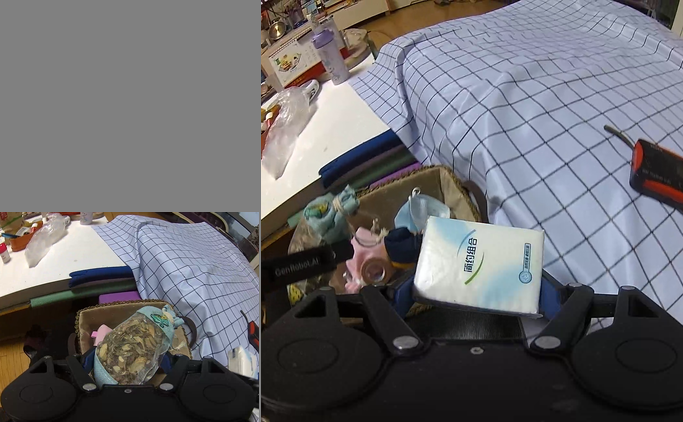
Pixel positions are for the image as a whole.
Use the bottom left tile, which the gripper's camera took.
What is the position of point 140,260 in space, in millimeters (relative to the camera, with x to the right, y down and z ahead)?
(36, -184, 401)

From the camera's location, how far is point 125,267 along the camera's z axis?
37.8 centimetres

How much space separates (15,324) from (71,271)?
1.414 feet

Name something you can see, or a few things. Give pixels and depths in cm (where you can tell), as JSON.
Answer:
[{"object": "white tabletop", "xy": [57, 262], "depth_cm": 34.2}, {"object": "crumpled clear plastic bag", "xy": [43, 237]}, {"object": "orange tray", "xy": [21, 241]}, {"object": "small red-capped bottle", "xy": [3, 252]}]

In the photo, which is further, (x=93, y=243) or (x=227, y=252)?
(x=227, y=252)

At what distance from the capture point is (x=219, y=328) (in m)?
0.248

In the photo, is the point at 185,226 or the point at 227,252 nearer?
the point at 227,252

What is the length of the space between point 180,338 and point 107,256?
1.098 ft

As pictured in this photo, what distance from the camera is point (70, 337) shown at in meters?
0.204

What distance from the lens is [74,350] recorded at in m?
0.191

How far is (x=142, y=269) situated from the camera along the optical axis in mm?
397

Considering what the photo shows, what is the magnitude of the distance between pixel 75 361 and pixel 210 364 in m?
0.100

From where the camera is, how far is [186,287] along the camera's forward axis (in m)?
0.301

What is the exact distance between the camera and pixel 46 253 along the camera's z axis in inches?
13.83

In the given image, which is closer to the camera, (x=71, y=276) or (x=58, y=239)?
(x=71, y=276)

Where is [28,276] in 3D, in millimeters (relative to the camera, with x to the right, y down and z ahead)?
(-306, -125, 295)

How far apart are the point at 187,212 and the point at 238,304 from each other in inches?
64.65

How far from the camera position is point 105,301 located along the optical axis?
1.277ft
